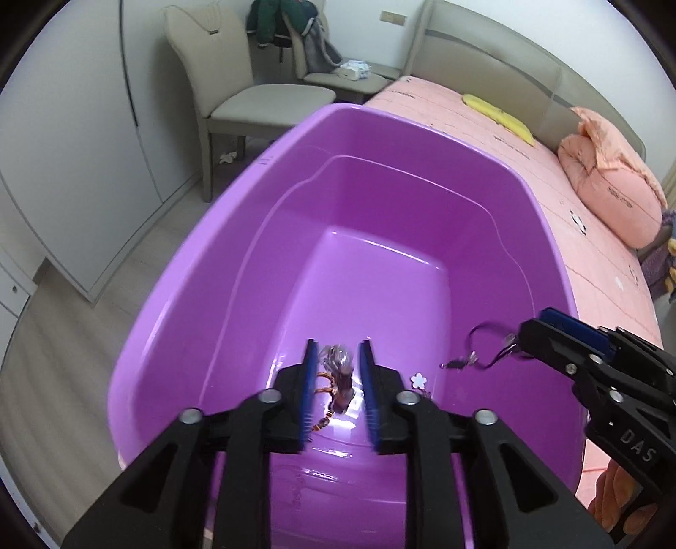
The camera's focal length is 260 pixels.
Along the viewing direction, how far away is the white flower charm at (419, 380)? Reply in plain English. The white flower charm at (419, 380) sits 272 mm from the camera.
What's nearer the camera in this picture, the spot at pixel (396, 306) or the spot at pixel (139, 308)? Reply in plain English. In the depth comparison of the spot at pixel (396, 306) and the spot at pixel (139, 308), the closer one is the spot at pixel (396, 306).
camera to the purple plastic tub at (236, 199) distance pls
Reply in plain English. The purple plastic tub at (236, 199) sits 131 mm from the camera.
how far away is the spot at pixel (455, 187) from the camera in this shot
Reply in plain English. The photo places the spot at pixel (455, 187) at a depth of 280 mm.
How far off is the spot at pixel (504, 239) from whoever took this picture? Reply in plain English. In this image, the depth of the spot at pixel (504, 239) is roughly 240 mm.
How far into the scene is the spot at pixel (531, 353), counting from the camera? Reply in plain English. The depth of the spot at pixel (531, 353) is 101 mm.
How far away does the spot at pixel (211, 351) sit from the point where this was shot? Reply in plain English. The estimated depth of the spot at pixel (211, 351) from the camera is 135 mm.
